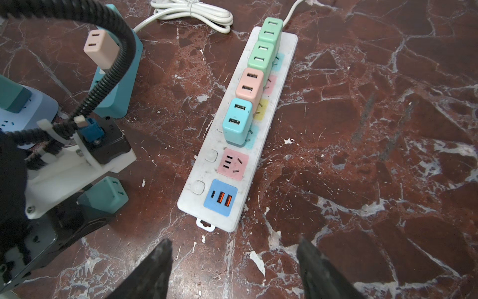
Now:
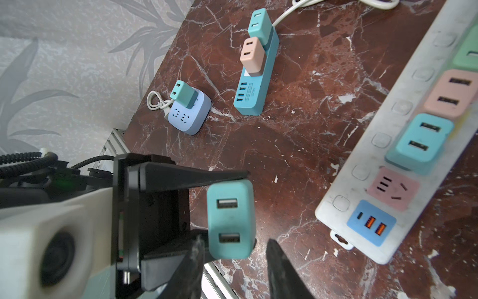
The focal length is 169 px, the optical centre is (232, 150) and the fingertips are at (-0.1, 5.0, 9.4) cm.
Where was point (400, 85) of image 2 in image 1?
[231, 84]
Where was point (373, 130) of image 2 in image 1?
[217, 119]
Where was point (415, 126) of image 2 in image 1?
[232, 107]
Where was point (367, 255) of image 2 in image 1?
[222, 228]
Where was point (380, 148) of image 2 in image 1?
[222, 133]
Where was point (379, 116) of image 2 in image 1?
[221, 108]
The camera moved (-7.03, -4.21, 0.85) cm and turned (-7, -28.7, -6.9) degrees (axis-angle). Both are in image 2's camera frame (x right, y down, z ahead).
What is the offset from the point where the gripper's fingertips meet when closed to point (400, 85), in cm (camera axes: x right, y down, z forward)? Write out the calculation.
Same point in image 1: (231, 84)
Lens distortion: small
Without the rotation = (231, 84) rotated by (7, 28.7, 6.9) degrees = (338, 52)
Disparity in x = 338 - 400 = -62 px
Pixels from centre = 338 - 232 = 106 px
Depth = (focal length * move right - pixels from centre * move ahead) / disparity = (169 * (-7.03) - 106 * 0.85) / (-62) = (-1188.07 - 90.1) / (-62) = -1278.17 / (-62) = 20.6 cm
Right of the camera ≈ 20.5 cm
Down from the camera ≈ -7.5 cm
Offset = (right, down, depth) - fingertips = (20.5, -7.5, 20.6) - (-0.1, 5.0, 9.4) = (20.6, -12.5, 11.2) cm
Between the fingers? no
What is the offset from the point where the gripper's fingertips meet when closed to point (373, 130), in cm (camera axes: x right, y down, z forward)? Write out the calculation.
Same point in image 1: (217, 119)
Lens distortion: small
Without the rotation = (217, 119) rotated by (7, 28.7, 6.9) degrees = (313, 96)
Disparity in x = 313 - 373 = -60 px
Pixels from centre = 313 - 232 = 81 px
Depth = (focal length * move right - pixels from centre * move ahead) / disparity = (169 * (-7.03) - 81 * 0.85) / (-60) = (-1188.07 - 68.85) / (-60) = -1256.92 / (-60) = 20.9 cm
Right of the camera ≈ 17.5 cm
Down from the camera ≈ -2.3 cm
Offset = (right, down, depth) - fingertips = (17.5, -2.3, 20.9) - (-0.1, 5.0, 9.4) = (17.6, -7.3, 11.5) cm
Between the fingers? no
